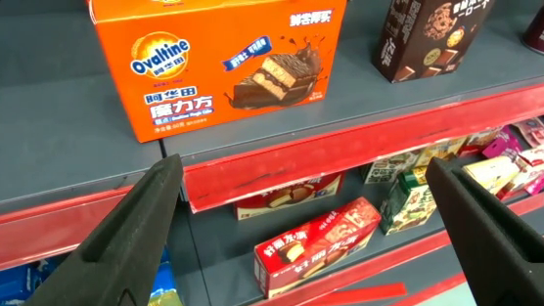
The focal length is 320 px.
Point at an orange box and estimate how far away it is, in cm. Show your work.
Pixel: (217, 64)
Edges: (110, 71), (331, 71)
Apparent span = 331 - 110 = 221 px
True span: about 17.0 cm
Depth = focal length * true span / apparent span = 320 * 17.0 / 221 = 24.6 cm
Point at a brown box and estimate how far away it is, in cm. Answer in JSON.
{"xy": [432, 35], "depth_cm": 30.1}
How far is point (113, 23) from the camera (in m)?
0.19
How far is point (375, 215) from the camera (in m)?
0.57
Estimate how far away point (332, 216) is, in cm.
55.8
